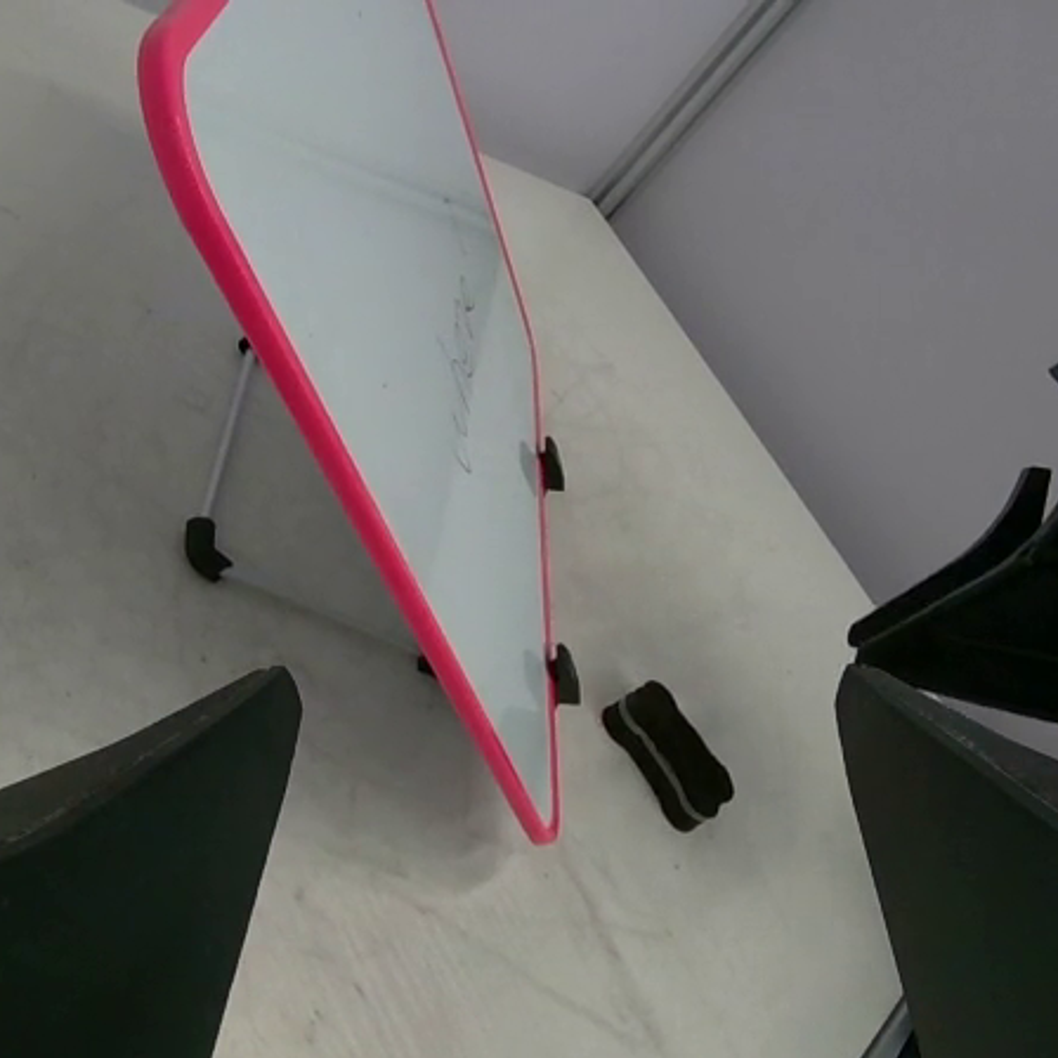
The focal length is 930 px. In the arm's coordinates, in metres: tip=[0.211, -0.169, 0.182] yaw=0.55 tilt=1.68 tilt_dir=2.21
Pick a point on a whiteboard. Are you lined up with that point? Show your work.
Whiteboard: pixel (310, 128)
Where the gripper would land if lowered straight down: (147, 1032)
Offset right in the image ≈ -0.076 m (as if seen from straight overhead; perspective puts the point's pixel right of the landing spot)
Offset up in the image ≈ 0.156 m
Image right, in the arm's axes = (cos(yaw), sin(yaw)) = (cos(0.55), sin(0.55)) = (0.853, 0.523)
Image up, in the arm's axes = (-sin(yaw), cos(yaw)) = (-0.523, 0.853)
Move = offset right * image right + offset up * image up = -0.076 * (0.853, 0.523) + 0.156 * (-0.523, 0.853) = (-0.146, 0.093) m
Target = tip + move = (0.211, -0.169) + (-0.146, 0.093) = (0.065, -0.076) m
Distance to move = sqrt((-0.146)^2 + 0.093^2) = 0.173 m
Lined up (within 0.02 m)? 0.173 >= 0.02, so no
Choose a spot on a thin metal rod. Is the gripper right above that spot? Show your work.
Thin metal rod: pixel (220, 466)
Where the gripper would land if lowered straight down: (147, 1032)
Offset right in the image ≈ -0.044 m (as if seen from straight overhead; perspective puts the point's pixel right of the landing spot)
Offset up in the image ≈ 0.215 m
Image right, in the arm's axes = (cos(yaw), sin(yaw)) = (cos(0.55), sin(0.55)) = (0.853, 0.523)
Image up, in the arm's axes = (-sin(yaw), cos(yaw)) = (-0.523, 0.853)
Move = offset right * image right + offset up * image up = -0.044 * (0.853, 0.523) + 0.215 * (-0.523, 0.853) = (-0.150, 0.160) m
Target = tip + move = (0.211, -0.169) + (-0.150, 0.160) = (0.061, -0.009) m
Distance to move = sqrt((-0.150)^2 + 0.160^2) = 0.219 m
Lined up (within 0.02 m)? 0.219 >= 0.02, so no
